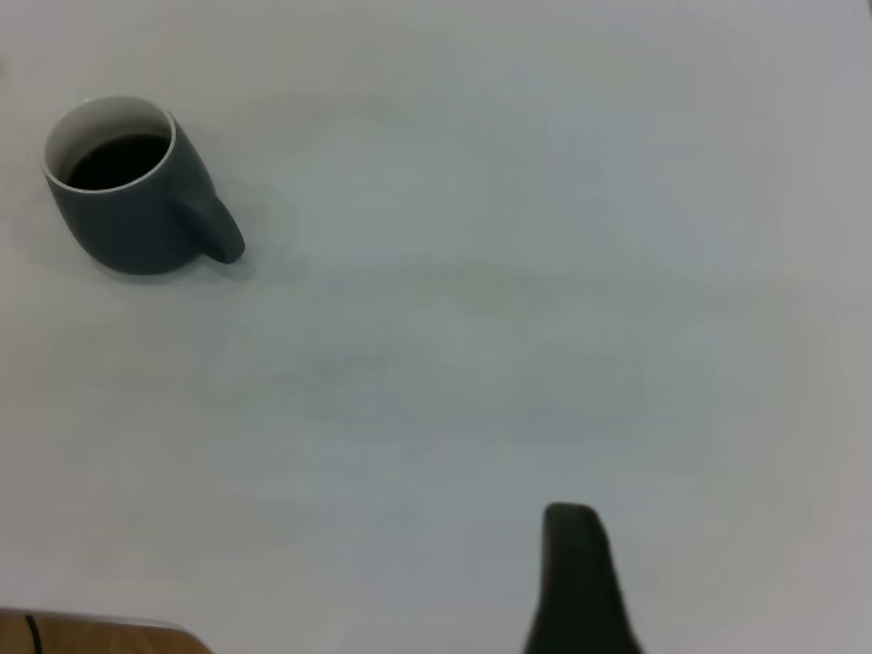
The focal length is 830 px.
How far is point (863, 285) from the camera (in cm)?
56.5
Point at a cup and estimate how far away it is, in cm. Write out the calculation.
Location: (131, 203)
Edges: (71, 230), (200, 160)
Size in pixels = √((200 - 71)² + (230 - 160)²) = 147 px
Physical size ≈ 9.3 cm
Distance from the camera = focal length · physical size / size in pixels = 830 · 9.3 / 147 = 52.5 cm
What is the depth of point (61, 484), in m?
0.491
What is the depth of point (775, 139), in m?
0.630
